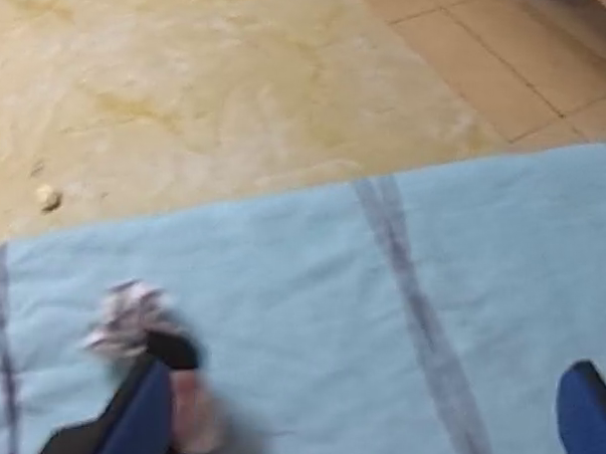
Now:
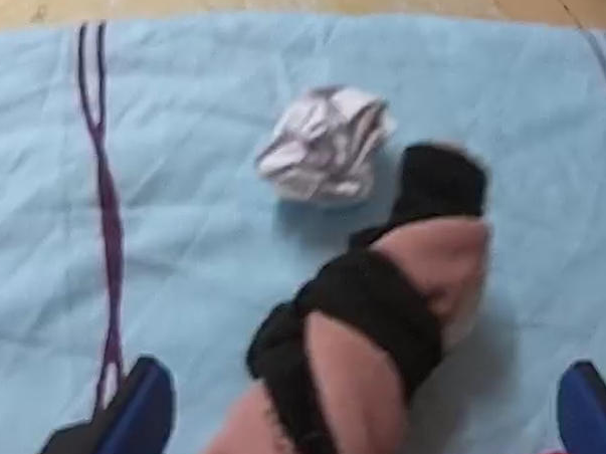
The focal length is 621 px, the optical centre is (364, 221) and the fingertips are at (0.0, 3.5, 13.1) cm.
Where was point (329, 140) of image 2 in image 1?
[120, 322]
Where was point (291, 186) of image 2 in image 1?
[102, 354]
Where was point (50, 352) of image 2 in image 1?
out of view
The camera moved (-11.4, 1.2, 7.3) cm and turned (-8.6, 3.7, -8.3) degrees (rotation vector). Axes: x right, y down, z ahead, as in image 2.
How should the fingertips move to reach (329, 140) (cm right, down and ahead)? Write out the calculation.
Same point in image 1: (120, 322)
Lens distortion: too large to triangulate
Depth by eye ≈ 17.3 cm
Right of the camera = (x - centre x) * depth / focal length = (329 - 364) * 17.3 / 621 = -1.0 cm
Down from the camera = (y - centre y) * depth / focal length = (140 - 221) * 17.3 / 621 = -2.3 cm
Offset = (right, down, depth) - fingertips = (-1.0, -2.3, 17.3) - (0.0, 3.5, 13.1) = (-1.0, -5.8, 4.2) cm
Would the fingertips close on that exact spot? no
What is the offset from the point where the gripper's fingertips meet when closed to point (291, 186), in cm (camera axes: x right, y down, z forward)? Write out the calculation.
Same point in image 1: (102, 354)
Lens distortion: too large to triangulate
Depth by eye ≈ 17.1 cm
Right of the camera = (x - centre x) * depth / focal length = (291 - 364) * 17.1 / 621 = -2.0 cm
Down from the camera = (y - centre y) * depth / focal length = (186 - 221) * 17.1 / 621 = -1.0 cm
Offset = (right, down, depth) - fingertips = (-2.0, -1.0, 17.1) - (0.0, 3.5, 13.1) = (-2.0, -4.5, 4.0) cm
Would the fingertips close on that exact spot? no
